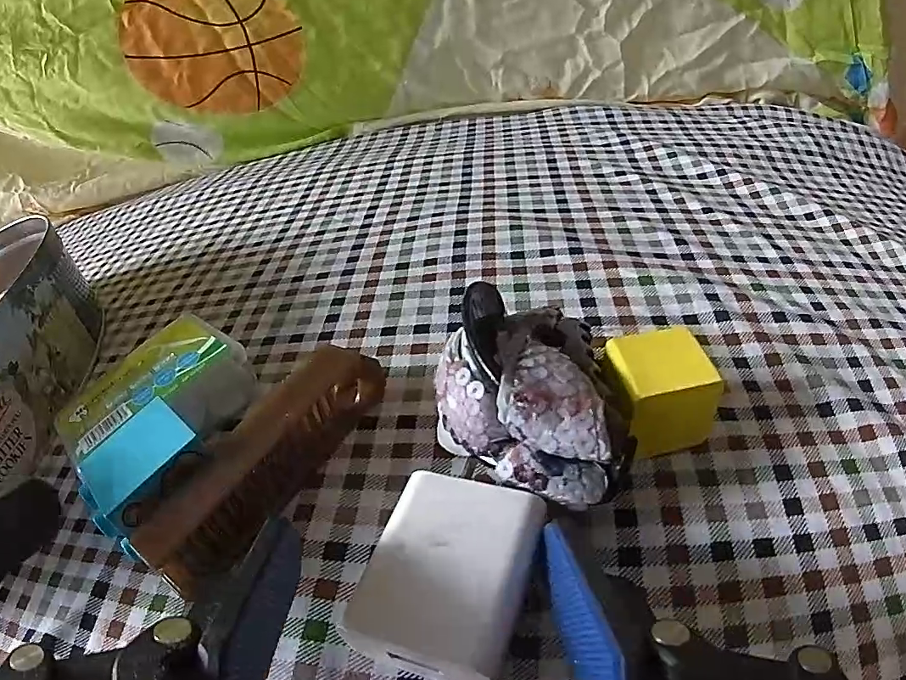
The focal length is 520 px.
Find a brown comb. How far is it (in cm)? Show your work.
Pixel: (258, 466)
Edge pixels: (229, 433), (296, 493)
Apparent size = sqrt((296 - 229)**2 + (493 - 433)**2) = 90 px
Actual size ~ 2.7 cm
Depth = focal length * actual size / apparent size = 520 * 2.7 / 90 = 15.6 cm
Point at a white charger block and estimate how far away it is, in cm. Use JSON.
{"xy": [437, 600], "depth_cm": 10.6}
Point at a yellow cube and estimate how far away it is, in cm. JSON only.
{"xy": [668, 378], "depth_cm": 13.1}
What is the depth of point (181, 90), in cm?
35.8
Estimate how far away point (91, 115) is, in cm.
36.7
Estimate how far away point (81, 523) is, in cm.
16.7
